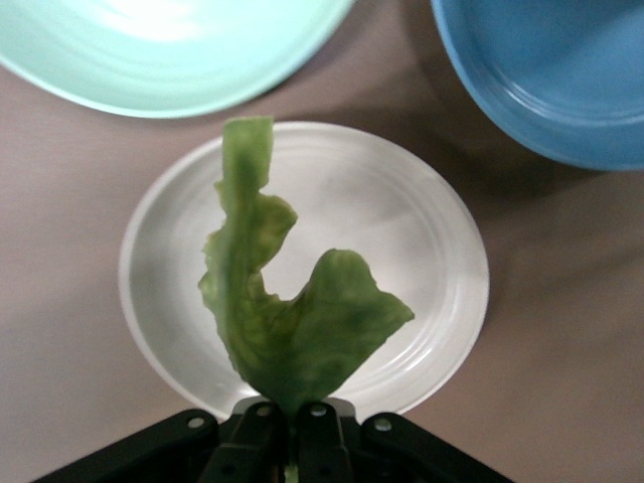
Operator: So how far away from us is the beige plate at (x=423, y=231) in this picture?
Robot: Approximately 0.207 m.
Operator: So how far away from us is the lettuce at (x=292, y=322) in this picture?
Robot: Approximately 0.118 m.
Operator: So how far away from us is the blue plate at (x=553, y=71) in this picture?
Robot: Approximately 0.181 m.
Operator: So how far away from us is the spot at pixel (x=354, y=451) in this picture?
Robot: Approximately 0.108 m.
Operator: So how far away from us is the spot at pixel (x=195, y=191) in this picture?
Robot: Approximately 0.201 m.
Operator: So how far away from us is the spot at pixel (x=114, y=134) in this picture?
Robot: Approximately 0.197 m.
